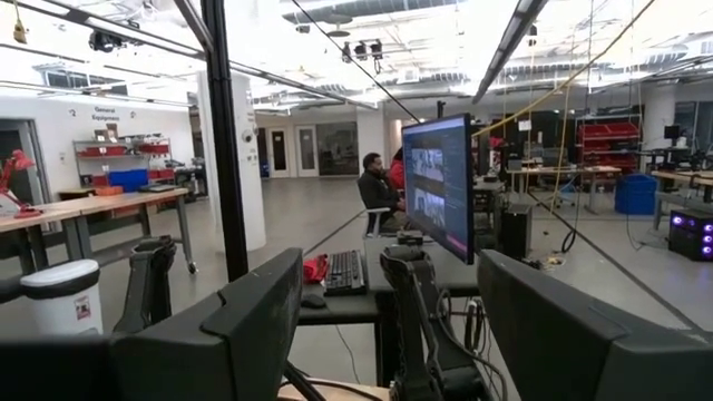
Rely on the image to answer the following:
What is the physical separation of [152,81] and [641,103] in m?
7.078

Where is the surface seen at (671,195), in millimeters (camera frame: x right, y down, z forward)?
(4041, -82, 4607)

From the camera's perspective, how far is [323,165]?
576.1cm

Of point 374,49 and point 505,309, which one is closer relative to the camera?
point 505,309

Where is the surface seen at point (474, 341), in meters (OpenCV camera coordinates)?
(0.535, 0.635, 1.641)

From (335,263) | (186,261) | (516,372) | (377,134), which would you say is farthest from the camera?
(377,134)

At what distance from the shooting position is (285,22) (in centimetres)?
382.3

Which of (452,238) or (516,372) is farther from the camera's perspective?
(452,238)

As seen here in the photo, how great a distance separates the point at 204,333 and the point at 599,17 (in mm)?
5406

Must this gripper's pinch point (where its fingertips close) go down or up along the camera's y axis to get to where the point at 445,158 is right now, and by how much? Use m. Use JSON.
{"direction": "up", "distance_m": 0.152}

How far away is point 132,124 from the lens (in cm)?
555.4

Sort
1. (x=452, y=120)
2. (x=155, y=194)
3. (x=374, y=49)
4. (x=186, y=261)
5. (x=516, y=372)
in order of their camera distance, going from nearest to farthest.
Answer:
1. (x=516, y=372)
2. (x=452, y=120)
3. (x=155, y=194)
4. (x=186, y=261)
5. (x=374, y=49)

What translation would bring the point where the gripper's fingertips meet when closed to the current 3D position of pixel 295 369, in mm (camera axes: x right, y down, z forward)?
(-142, 343, 671)

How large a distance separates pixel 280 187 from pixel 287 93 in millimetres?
1518

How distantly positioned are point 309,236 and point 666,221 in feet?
15.758

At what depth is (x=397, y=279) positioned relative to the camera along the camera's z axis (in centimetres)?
69.8

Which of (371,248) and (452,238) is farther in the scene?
(371,248)

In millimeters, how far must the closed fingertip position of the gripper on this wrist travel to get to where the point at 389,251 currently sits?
632

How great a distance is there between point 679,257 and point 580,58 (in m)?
2.784

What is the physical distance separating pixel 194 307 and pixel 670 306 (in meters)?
3.895

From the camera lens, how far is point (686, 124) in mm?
4907

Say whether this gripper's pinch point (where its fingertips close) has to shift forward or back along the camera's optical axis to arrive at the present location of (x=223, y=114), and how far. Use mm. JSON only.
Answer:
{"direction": "forward", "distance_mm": 589}

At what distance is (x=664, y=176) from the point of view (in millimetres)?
4643

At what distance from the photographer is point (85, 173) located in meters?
5.215

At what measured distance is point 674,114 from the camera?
493.4 cm

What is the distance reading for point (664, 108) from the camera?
4953mm

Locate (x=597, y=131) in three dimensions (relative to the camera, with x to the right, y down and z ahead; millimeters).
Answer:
(3502, -1015, 5217)
